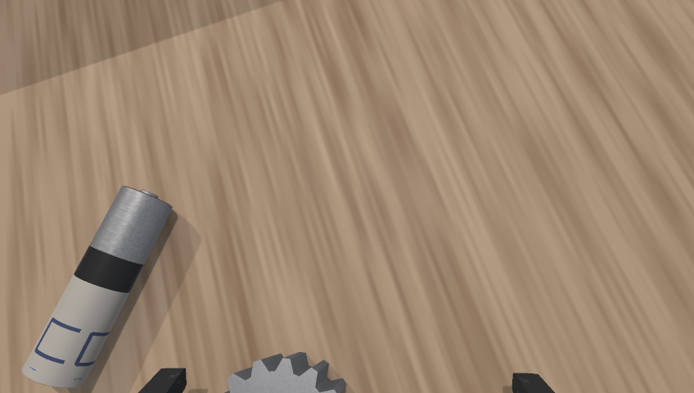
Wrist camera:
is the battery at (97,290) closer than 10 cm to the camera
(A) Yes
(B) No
B
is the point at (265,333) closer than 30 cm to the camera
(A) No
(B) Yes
B
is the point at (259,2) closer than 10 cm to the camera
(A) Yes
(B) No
B
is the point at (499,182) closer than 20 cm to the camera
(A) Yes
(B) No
A
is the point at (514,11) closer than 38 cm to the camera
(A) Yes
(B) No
A
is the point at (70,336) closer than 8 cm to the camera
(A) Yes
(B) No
B
